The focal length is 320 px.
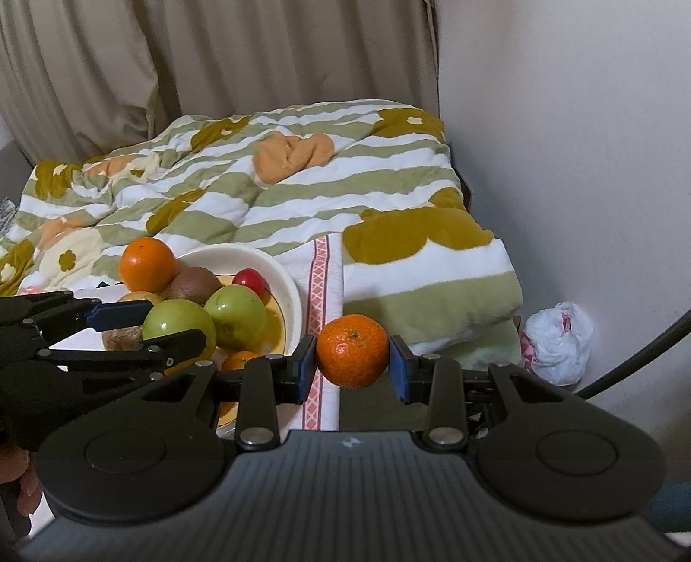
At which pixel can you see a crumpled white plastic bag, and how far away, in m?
(557, 342), 0.494 m

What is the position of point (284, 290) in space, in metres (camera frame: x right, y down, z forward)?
(-0.056, 0.018, 0.269)

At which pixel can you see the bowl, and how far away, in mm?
(290, 290), 262 mm

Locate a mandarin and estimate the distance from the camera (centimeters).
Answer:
(352, 357), 12.7 centimeters

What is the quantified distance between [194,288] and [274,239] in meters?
0.336

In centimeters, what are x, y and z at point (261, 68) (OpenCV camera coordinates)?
(-36.2, -82.0, 109.9)

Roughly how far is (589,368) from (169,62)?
65.37 inches

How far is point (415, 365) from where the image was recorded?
10.4 cm

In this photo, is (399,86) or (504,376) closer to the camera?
(504,376)

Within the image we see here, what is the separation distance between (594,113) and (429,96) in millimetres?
871

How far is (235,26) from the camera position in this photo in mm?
938

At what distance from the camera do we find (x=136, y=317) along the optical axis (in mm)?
197

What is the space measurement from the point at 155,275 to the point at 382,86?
1.278m

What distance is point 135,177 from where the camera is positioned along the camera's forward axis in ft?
2.931

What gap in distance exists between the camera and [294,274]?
0.327 metres

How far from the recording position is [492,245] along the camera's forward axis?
16.80 inches

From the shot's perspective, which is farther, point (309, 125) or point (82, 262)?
point (309, 125)

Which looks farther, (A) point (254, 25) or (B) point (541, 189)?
(A) point (254, 25)

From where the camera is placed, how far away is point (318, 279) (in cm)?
30.9

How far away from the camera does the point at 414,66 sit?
109.4cm
